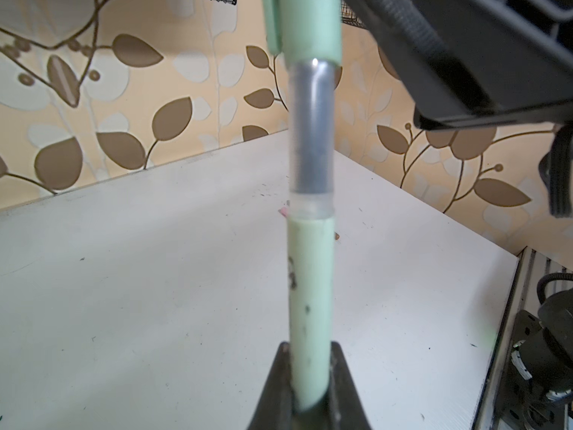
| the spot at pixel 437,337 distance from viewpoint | 36 centimetres. |
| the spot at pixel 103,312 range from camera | 36 centimetres. |
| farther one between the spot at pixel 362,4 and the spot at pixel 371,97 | The spot at pixel 371,97. |
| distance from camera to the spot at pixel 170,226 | 48 centimetres. |
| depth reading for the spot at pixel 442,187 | 64 centimetres. |
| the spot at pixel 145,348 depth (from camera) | 33 centimetres. |
